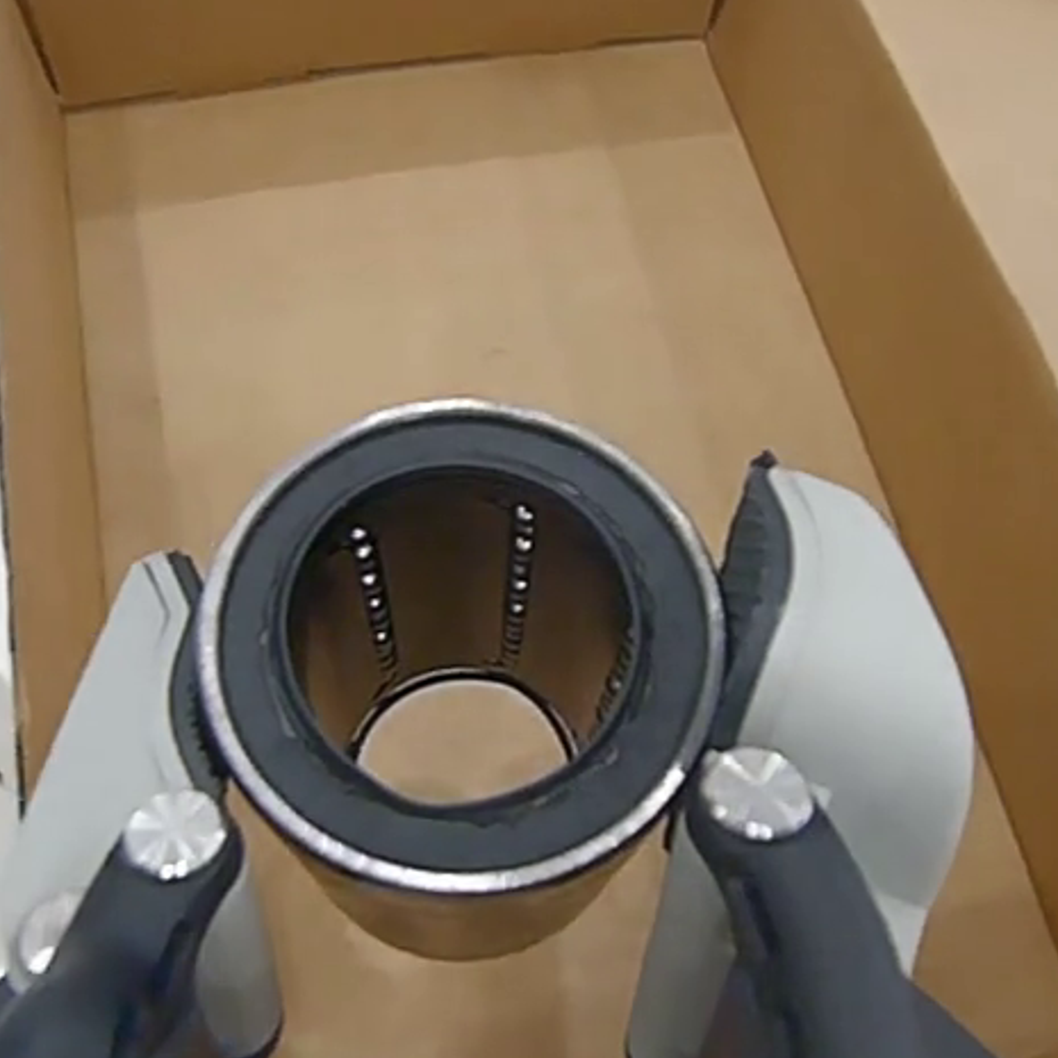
The metal linear bearing appears at a camera distance of 9.9 cm.
From the image, the width of the metal linear bearing is estimated at 5.1 cm.
